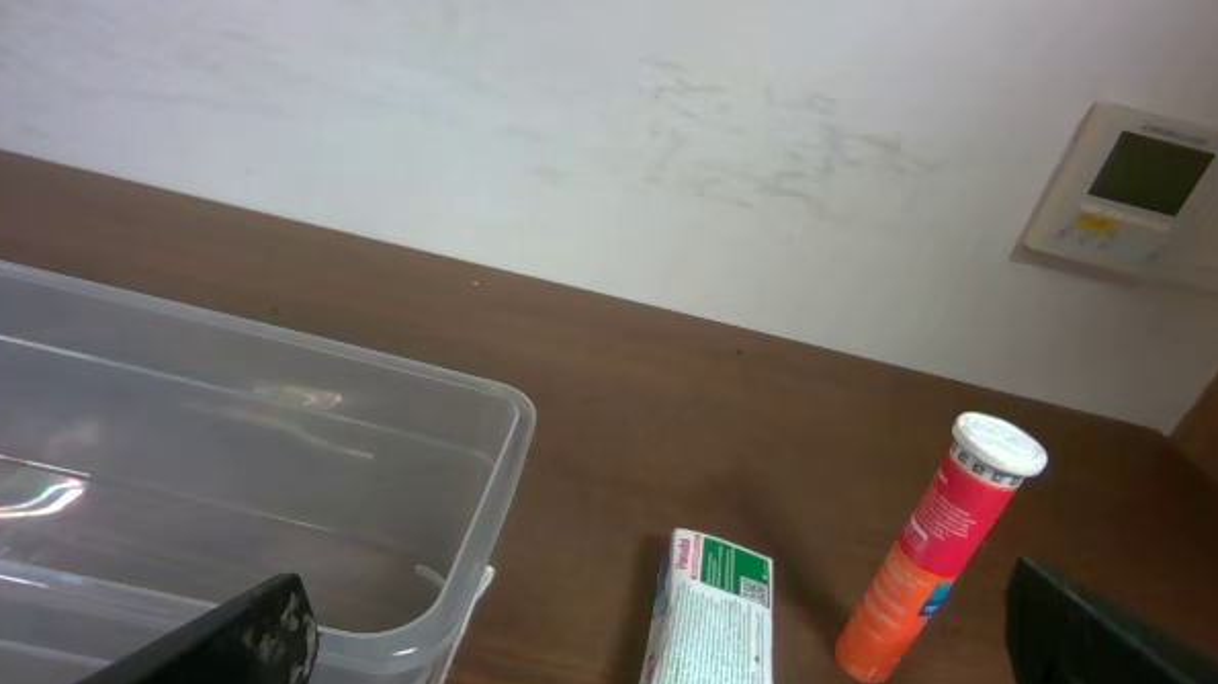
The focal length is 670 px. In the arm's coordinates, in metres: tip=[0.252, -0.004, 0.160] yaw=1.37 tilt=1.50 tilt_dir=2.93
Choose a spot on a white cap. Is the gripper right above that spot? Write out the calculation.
White cap: at (999, 443)
Spot straight below the gripper: below the image
Error right in the image ≈ 0.150 m
Error up in the image ≈ 0.140 m
Image right, in the arm's axes = (cos(yaw), sin(yaw)) = (cos(1.37), sin(1.37)) = (0.199, 0.980)
Image up, in the arm's axes = (-sin(yaw), cos(yaw)) = (-0.980, 0.199)
Move = error right × image right + error up × image up = 0.150 × (0.199, 0.980) + 0.140 × (-0.980, 0.199) = (-0.107, 0.175) m
Target = tip + move = (0.252, -0.004) + (-0.107, 0.175) = (0.145, 0.171) m
Length of the move = √((-0.107)² + 0.175²) = 0.205 m
Lined up (within 0.02 m)? 0.205 ≥ 0.02, so no
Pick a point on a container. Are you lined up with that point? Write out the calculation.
Container: at (222, 451)
Spot straight below the gripper: below the image
Error right in the image ≈ -0.155 m
Error up in the image ≈ 0.169 m
Image right, in the arm's axes = (cos(yaw), sin(yaw)) = (cos(1.37), sin(1.37)) = (0.199, 0.980)
Image up, in the arm's axes = (-sin(yaw), cos(yaw)) = (-0.980, 0.199)
Move = error right × image right + error up × image up = -0.155 × (0.199, 0.980) + 0.169 × (-0.980, 0.199) = (-0.196, -0.118) m
Target = tip + move = (0.252, -0.004) + (-0.196, -0.118) = (0.056, -0.122) m
Length of the move = √((-0.196)² + (-0.118)²) = 0.229 m
Lined up (within 0.02 m)? 0.229 ≥ 0.02, so no
